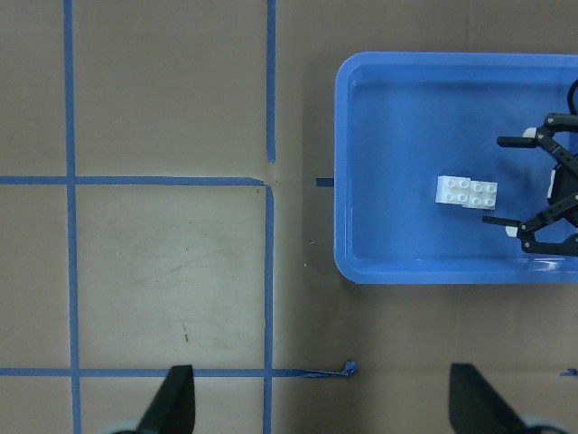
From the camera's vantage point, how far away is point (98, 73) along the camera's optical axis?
0.500 meters

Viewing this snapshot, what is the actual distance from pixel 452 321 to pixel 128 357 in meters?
0.410

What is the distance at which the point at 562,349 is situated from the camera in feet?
1.744

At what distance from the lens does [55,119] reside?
503 millimetres

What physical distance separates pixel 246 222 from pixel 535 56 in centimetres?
38.5

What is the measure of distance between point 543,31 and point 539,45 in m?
0.018

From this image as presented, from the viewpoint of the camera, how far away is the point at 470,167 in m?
0.514

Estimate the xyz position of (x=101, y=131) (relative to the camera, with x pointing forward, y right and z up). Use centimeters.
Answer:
(50.5, -23.1, 10.2)

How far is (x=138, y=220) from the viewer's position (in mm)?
512

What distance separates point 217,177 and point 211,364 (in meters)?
0.234

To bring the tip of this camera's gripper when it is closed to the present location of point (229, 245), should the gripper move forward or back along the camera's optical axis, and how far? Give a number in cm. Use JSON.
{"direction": "forward", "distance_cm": 35.6}

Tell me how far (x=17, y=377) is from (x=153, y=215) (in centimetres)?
26.8

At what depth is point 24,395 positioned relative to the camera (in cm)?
52.3

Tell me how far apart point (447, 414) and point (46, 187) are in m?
0.577

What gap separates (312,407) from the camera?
53.1 cm

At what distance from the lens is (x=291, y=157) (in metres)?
0.510

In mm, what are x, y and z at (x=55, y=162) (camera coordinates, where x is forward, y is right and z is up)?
(506, -288, 65)

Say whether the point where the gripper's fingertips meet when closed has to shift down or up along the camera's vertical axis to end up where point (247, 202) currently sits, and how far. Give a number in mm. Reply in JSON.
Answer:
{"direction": "up", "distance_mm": 76}

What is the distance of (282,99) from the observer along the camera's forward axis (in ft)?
1.659

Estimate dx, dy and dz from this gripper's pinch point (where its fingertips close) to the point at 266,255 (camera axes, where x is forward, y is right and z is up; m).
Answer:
(0.357, -0.044, 0.010)

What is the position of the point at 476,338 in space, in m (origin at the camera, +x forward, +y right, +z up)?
(0.529, 0.232, -0.155)

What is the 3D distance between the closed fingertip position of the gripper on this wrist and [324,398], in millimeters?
409
